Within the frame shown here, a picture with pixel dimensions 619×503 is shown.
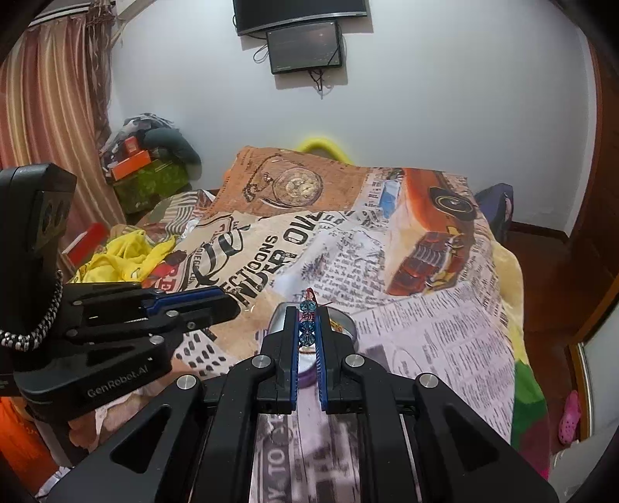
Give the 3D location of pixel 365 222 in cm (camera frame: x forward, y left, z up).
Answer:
(49.2, -13.4, 7.1)

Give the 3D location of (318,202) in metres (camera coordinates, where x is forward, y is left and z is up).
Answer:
(0.579, -0.042, 0.133)

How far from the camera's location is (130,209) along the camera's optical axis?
1.429 m

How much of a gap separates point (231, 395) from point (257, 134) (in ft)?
5.131

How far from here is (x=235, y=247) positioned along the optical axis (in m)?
0.414

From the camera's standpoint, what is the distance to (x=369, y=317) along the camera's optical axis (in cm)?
28.9

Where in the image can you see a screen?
[305, 46]

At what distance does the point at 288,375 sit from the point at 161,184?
1.729 meters

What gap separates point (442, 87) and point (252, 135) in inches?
47.22

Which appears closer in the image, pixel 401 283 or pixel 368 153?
pixel 401 283

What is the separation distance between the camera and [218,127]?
4.531 ft

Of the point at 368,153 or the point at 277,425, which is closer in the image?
the point at 277,425

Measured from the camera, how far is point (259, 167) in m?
0.653

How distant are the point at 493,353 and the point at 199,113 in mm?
1842

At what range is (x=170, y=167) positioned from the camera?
144.7 centimetres

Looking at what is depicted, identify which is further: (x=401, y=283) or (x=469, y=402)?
(x=401, y=283)

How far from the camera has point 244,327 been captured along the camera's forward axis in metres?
0.282

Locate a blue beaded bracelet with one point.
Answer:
(307, 327)

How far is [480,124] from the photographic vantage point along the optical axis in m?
0.924
